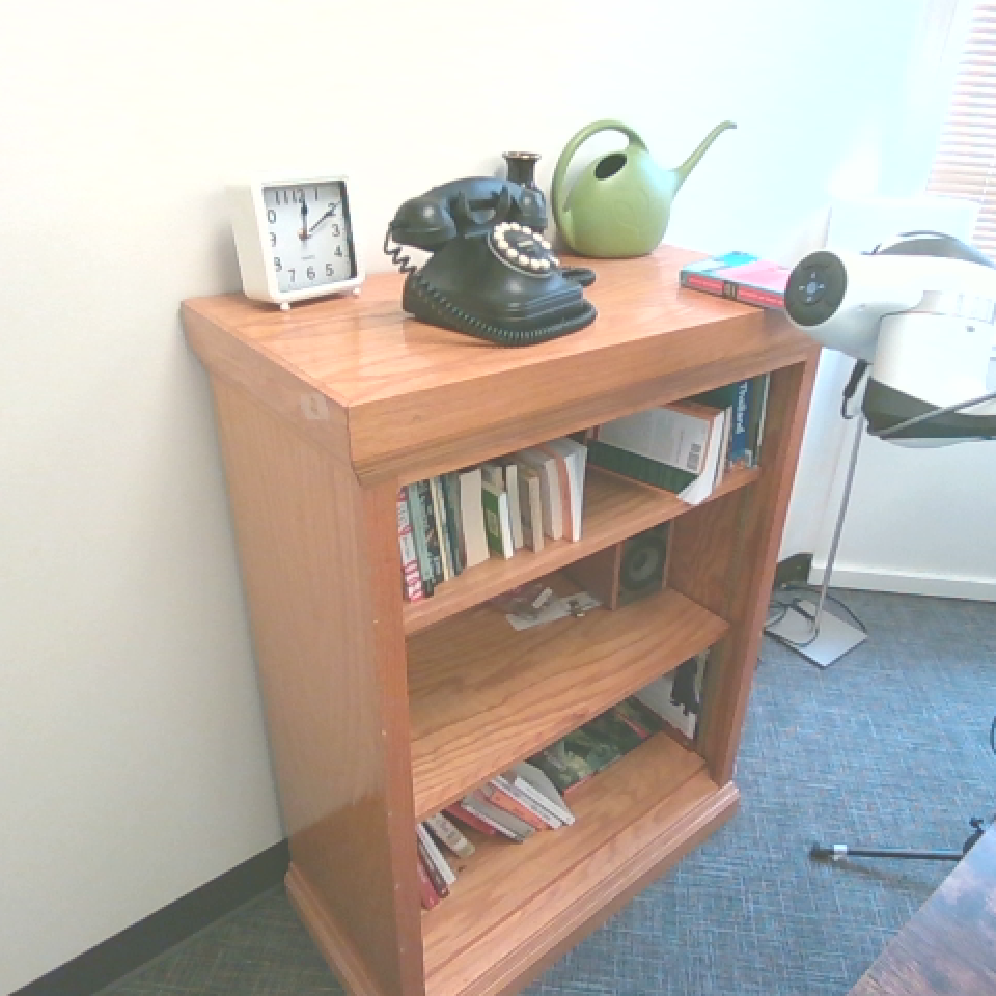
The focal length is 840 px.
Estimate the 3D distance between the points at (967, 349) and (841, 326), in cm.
10.6
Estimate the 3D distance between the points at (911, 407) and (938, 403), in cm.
2.1
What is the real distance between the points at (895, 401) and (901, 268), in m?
0.114
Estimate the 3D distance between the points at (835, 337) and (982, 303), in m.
0.121
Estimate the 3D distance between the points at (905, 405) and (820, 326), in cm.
10.2
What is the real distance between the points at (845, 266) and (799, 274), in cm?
4.4
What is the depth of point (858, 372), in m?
0.892
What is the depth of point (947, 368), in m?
0.715
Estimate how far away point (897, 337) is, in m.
0.736
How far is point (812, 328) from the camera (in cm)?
76.1
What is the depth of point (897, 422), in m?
0.736
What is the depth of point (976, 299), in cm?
70.8
